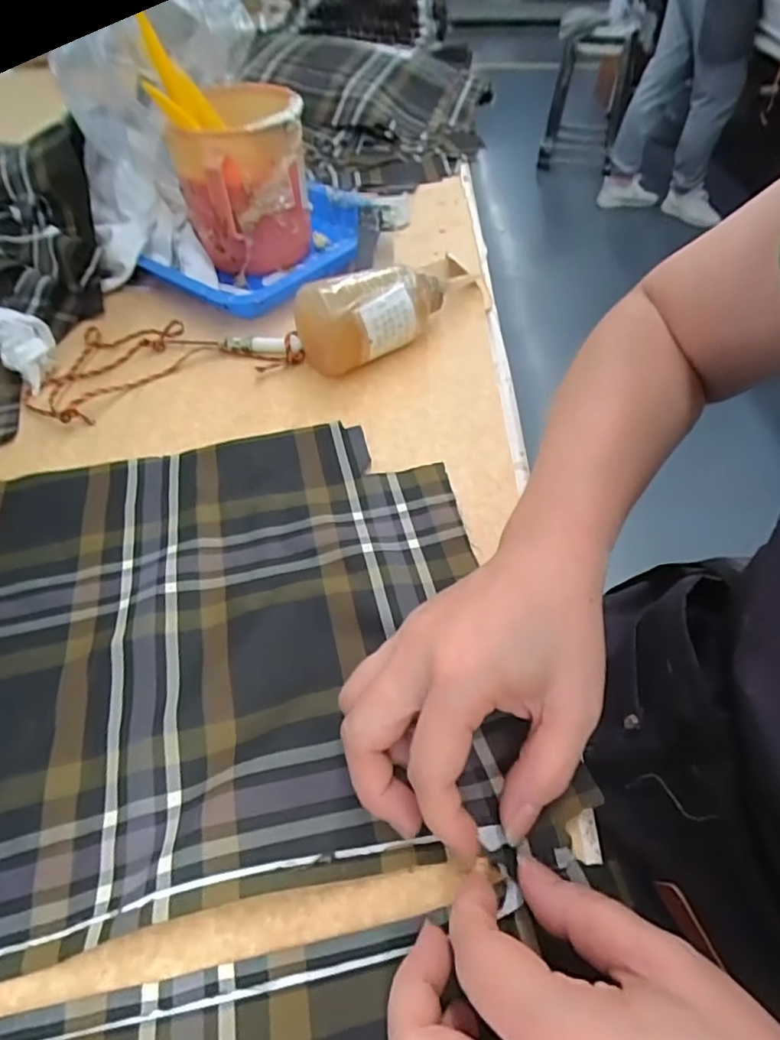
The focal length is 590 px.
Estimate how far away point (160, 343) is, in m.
0.458
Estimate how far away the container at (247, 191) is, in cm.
52.6
